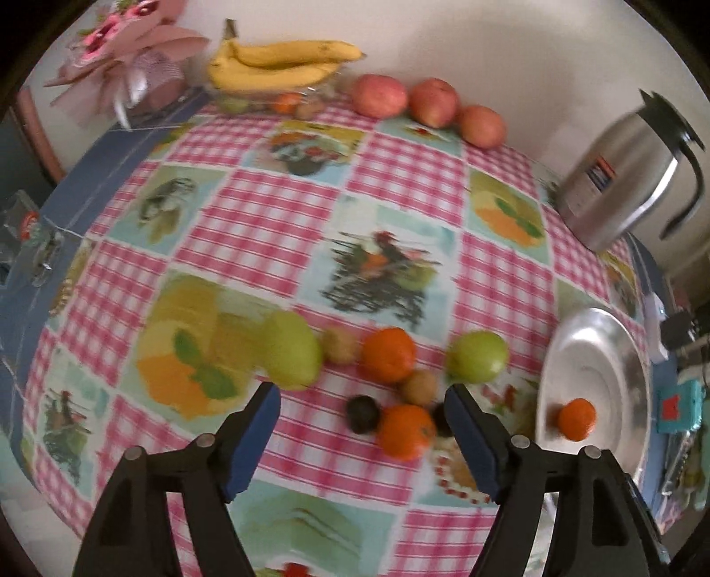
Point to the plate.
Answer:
[621, 351]

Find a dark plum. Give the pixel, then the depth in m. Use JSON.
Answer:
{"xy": [362, 414], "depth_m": 0.160}

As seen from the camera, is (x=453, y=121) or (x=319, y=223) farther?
(x=453, y=121)

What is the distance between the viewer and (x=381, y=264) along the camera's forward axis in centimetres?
22.3

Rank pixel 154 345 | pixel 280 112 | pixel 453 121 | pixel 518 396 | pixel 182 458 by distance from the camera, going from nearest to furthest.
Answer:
pixel 182 458 → pixel 154 345 → pixel 518 396 → pixel 280 112 → pixel 453 121

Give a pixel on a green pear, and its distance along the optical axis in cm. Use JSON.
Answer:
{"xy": [290, 351], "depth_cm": 15.4}

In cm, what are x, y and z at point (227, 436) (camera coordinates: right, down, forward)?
(-4.2, 3.9, 7.3)

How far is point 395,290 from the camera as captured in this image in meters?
0.22

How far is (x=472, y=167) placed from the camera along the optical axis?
0.29 metres

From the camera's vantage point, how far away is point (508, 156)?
33.1 cm

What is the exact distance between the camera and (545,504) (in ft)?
0.44

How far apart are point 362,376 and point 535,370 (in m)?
0.16

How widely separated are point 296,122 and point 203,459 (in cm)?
37.2

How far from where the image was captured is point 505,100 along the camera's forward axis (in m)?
0.28

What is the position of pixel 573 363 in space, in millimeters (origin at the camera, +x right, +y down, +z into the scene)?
(220, 52, 214)

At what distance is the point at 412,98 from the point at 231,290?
350 mm

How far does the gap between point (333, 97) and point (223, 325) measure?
13.26 inches

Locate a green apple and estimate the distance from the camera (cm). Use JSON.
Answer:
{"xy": [477, 357], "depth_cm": 17.0}

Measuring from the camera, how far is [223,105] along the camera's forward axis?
0.876ft

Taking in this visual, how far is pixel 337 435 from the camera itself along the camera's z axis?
0.561 feet
